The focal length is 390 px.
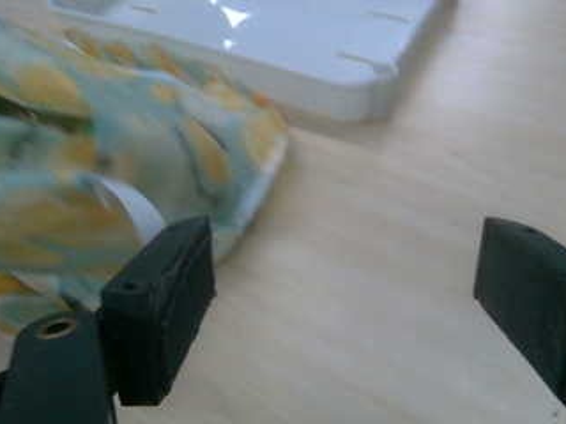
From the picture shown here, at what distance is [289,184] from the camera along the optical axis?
0.841 feet

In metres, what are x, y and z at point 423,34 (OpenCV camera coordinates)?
(0.120, -0.151, 0.318)

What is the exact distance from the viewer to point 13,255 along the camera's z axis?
169mm

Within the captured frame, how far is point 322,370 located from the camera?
18.9cm

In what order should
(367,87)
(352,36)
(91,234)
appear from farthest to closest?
(352,36), (367,87), (91,234)

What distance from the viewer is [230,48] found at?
0.35 meters

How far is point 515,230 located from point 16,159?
0.18 m

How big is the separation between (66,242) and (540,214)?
24.8cm

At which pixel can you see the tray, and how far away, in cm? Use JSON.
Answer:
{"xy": [315, 45], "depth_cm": 33.3}

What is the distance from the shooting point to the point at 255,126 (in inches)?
9.55

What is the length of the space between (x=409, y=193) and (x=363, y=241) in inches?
1.77

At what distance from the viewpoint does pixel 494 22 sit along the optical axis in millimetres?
318

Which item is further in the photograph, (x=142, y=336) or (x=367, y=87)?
(x=367, y=87)

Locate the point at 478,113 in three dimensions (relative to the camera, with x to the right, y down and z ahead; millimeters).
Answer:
(139, -70, 263)

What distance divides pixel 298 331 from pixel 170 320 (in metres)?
0.14

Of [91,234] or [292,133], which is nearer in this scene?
[91,234]

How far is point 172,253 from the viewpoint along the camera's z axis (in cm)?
7.9

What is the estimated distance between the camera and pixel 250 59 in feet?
0.89

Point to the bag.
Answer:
(68, 166)
